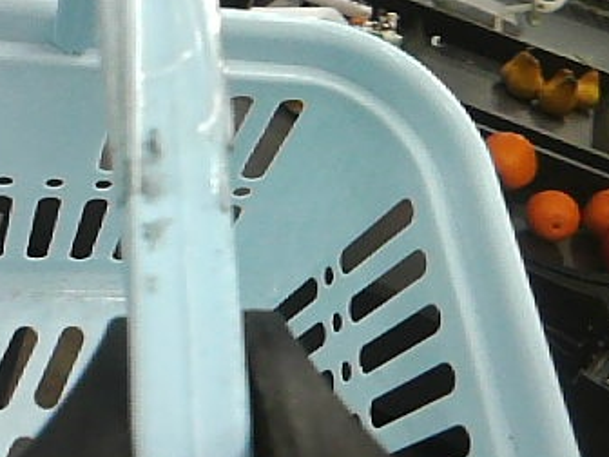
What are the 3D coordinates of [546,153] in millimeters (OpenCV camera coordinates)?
(390, -125, 1526)

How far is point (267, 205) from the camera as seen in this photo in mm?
309

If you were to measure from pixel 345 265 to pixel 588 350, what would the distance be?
26.8 centimetres

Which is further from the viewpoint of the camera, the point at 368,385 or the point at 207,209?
the point at 368,385

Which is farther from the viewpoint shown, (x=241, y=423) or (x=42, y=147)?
(x=42, y=147)

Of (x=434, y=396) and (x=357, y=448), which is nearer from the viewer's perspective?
(x=357, y=448)

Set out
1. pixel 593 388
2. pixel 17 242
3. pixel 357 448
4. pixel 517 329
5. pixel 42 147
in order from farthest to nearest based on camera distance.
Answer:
pixel 593 388 → pixel 17 242 → pixel 42 147 → pixel 517 329 → pixel 357 448

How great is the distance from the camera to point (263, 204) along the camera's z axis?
0.309 m

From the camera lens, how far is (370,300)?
297 millimetres

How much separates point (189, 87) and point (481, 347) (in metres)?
0.155

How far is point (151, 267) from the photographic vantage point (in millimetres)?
94

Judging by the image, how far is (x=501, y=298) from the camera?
0.789 ft

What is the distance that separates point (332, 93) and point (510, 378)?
0.092 m

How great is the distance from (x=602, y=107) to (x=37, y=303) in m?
1.966

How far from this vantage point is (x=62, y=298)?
340mm

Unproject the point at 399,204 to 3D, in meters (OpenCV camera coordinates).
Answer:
(0.028, -0.007, 0.273)

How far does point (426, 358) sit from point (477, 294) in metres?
0.025

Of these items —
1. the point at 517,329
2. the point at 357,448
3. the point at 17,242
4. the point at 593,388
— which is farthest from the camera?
the point at 593,388

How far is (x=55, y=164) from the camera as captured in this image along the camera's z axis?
282 mm

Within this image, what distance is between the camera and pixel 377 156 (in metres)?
0.271

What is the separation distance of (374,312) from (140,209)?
0.621 ft

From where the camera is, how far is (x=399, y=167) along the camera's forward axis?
266mm

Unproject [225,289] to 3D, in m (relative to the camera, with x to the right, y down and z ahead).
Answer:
(-0.008, 0.007, 0.096)
